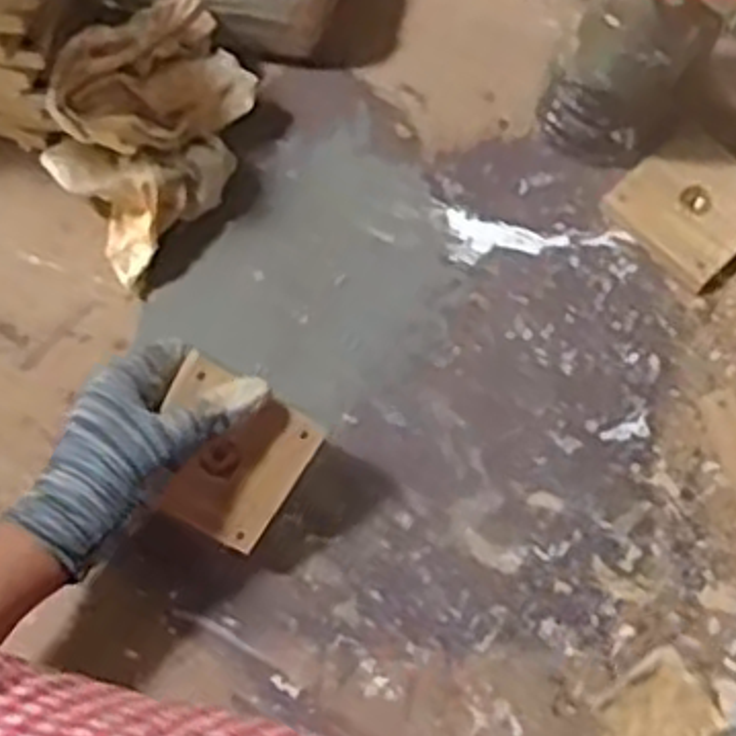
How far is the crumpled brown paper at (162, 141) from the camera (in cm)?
71.7
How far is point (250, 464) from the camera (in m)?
0.604
